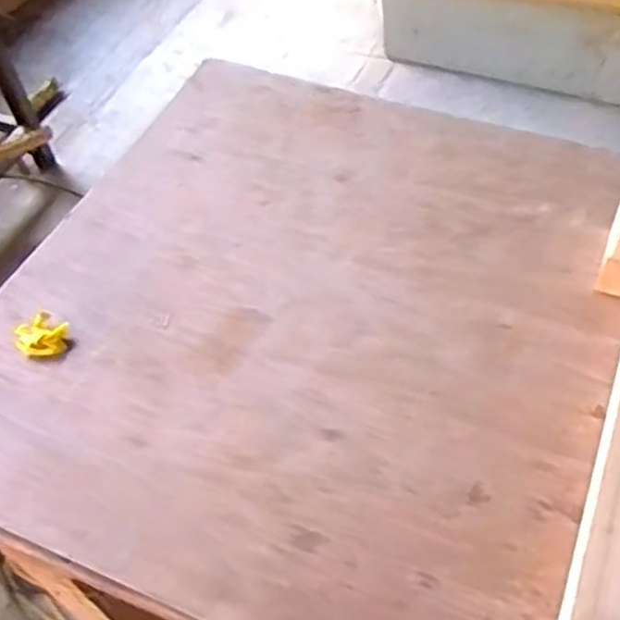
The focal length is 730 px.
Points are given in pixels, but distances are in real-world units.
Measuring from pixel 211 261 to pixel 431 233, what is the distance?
30.6 cm

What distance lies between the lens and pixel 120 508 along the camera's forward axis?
79.0 centimetres

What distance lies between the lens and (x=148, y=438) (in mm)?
846

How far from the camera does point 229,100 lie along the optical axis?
1.212 metres

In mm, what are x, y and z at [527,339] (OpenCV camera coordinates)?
(265, 36, 873)

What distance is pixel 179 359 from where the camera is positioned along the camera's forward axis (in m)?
0.934

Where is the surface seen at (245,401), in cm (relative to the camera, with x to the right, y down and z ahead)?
(-7.5, 10.8, 87.5)

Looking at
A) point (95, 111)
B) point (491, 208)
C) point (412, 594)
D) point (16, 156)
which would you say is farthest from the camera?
point (95, 111)

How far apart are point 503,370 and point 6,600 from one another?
1.181 meters

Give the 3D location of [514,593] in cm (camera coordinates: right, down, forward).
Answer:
(20.0, 27.8, 70.6)

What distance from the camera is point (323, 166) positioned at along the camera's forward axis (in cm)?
110.0

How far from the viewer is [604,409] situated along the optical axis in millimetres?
810

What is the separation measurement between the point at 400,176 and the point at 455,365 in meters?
0.342

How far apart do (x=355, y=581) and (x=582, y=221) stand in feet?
1.876

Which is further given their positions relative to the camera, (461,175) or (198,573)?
(461,175)

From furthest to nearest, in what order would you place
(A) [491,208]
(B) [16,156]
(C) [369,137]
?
(B) [16,156] → (C) [369,137] → (A) [491,208]

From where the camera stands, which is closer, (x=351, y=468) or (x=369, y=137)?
(x=351, y=468)

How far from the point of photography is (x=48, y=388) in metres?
0.906

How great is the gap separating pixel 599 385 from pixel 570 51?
1653 millimetres

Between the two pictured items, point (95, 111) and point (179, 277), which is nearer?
point (179, 277)

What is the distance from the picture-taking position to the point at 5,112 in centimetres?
247.0

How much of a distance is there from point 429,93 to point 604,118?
0.566 m

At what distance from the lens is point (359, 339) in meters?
0.894
